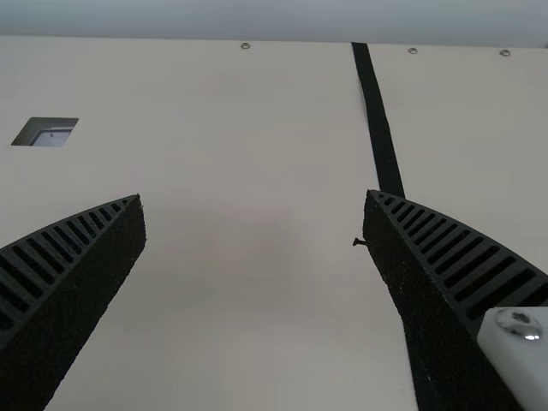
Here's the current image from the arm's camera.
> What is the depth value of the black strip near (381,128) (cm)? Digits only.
40
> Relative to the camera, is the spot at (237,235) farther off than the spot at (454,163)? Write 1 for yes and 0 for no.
0
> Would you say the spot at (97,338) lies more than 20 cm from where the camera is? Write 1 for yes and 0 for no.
1
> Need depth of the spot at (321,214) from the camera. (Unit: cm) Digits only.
32
